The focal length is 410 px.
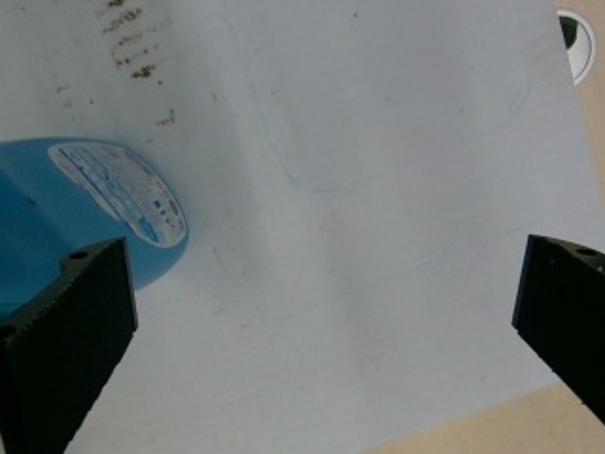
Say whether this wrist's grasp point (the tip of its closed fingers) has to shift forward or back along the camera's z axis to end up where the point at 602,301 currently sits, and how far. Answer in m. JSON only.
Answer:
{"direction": "back", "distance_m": 0.035}

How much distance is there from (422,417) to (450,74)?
24.9cm

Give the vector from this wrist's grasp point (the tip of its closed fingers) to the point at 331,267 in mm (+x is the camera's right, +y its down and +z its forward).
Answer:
(18, 22, 179)

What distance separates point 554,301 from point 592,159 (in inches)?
10.19

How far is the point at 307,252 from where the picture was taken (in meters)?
0.288

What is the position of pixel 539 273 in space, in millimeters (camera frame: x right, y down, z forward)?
(53, 10, 95)

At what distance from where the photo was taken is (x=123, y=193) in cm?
19.6

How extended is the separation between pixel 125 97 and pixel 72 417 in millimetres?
237

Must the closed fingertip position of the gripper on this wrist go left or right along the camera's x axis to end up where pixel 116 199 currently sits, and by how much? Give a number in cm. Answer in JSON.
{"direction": "left", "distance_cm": 8.8}

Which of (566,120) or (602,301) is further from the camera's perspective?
(566,120)

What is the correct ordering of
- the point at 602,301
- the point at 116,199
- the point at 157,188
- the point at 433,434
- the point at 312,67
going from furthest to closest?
the point at 433,434, the point at 312,67, the point at 157,188, the point at 116,199, the point at 602,301

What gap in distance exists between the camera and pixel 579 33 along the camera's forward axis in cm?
30.0

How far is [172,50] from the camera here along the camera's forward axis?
0.260 metres

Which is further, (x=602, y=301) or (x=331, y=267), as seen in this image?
(x=331, y=267)

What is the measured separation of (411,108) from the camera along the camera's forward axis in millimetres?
278

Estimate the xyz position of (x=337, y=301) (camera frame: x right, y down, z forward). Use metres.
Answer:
(0.025, 0.053, 0.296)

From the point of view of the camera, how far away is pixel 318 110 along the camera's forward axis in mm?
274

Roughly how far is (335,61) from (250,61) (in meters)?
0.056

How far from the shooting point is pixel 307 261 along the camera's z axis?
0.948 feet

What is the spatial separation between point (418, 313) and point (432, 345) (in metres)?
0.028

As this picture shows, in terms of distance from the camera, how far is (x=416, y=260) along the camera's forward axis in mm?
296

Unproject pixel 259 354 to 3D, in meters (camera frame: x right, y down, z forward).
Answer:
(-0.031, 0.093, 0.298)

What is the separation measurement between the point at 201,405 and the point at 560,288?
276mm

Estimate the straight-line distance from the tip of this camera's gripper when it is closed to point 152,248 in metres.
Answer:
0.114

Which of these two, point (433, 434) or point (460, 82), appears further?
point (433, 434)

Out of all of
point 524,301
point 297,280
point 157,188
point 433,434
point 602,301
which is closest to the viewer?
point 602,301

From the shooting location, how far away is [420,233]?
0.293 metres
